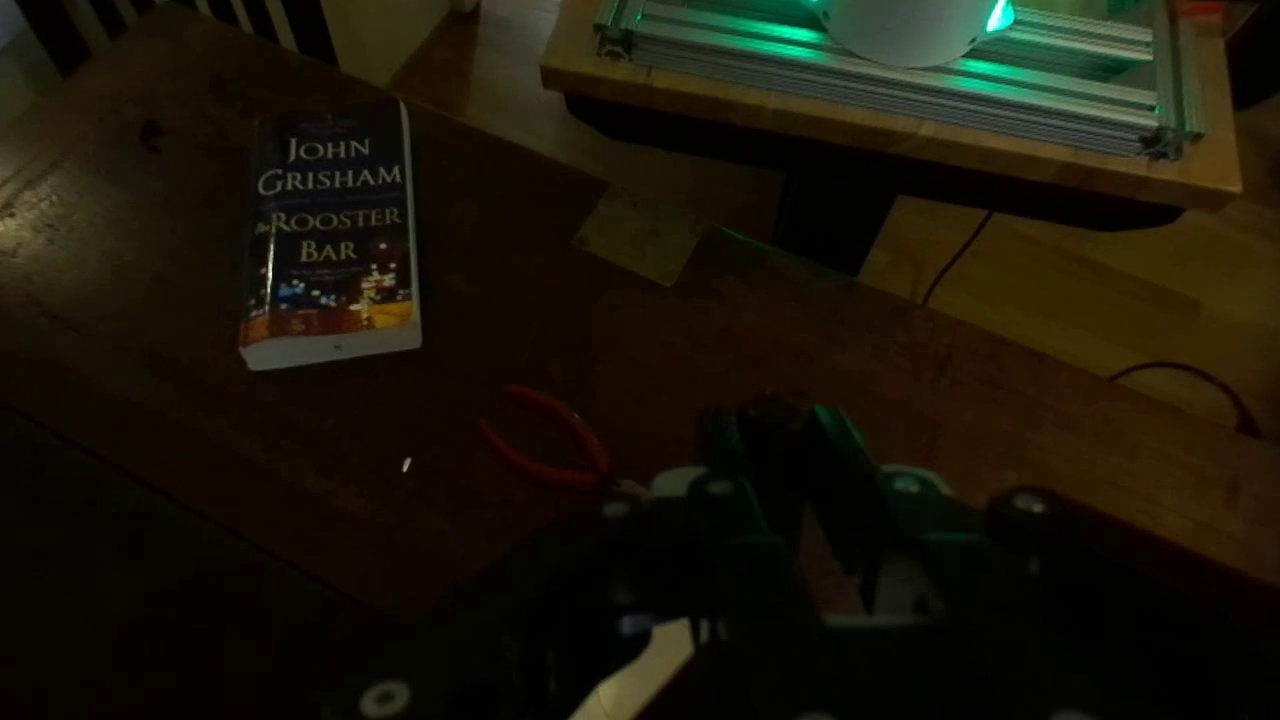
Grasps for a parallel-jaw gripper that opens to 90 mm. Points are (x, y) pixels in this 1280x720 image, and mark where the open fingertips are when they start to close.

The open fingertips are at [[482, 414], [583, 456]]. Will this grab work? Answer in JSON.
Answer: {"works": false, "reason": "finger_hits_object"}

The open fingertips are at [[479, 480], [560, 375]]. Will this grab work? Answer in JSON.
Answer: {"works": true}

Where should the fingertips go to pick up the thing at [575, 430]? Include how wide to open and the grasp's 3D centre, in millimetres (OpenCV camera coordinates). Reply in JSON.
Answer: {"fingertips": [[514, 494], [582, 394]], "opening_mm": 73, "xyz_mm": [-56, 47, 439]}

